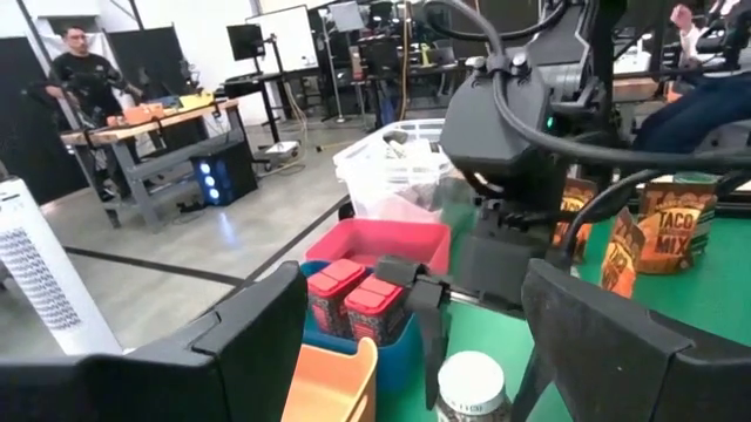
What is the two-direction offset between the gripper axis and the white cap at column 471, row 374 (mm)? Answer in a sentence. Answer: The in-plane displacement from the gripper axis to the white cap at column 471, row 374 amounts to 54 mm right and 140 mm down.
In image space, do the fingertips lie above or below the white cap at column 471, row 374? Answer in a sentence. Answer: In the picture, the fingertips are above the white cap at column 471, row 374.
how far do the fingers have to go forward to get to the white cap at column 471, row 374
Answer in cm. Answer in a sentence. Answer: The along-axis distance from the fingertips to the white cap at column 471, row 374 works out to 11.4 cm.
